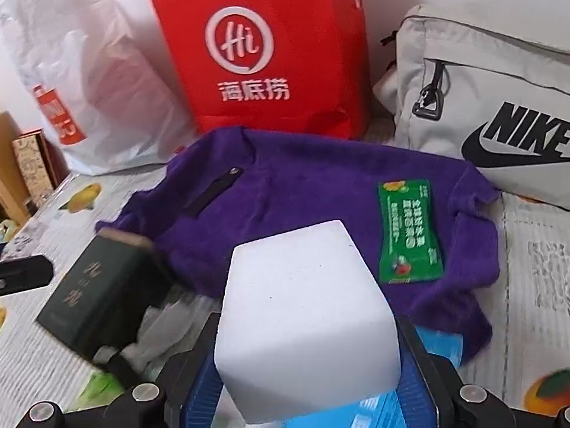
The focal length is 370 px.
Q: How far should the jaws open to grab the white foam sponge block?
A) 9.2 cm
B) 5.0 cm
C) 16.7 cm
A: B
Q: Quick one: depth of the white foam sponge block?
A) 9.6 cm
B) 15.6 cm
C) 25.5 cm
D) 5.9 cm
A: A
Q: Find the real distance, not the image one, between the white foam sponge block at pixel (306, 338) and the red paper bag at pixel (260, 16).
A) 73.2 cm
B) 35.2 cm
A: B
